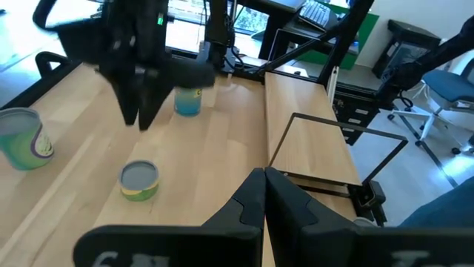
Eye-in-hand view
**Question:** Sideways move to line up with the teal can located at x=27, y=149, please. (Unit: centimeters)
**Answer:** Left by 35 cm

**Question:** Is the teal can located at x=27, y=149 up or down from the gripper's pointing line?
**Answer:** Down

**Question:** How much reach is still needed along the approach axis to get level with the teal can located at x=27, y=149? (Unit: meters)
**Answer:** 0.25 m

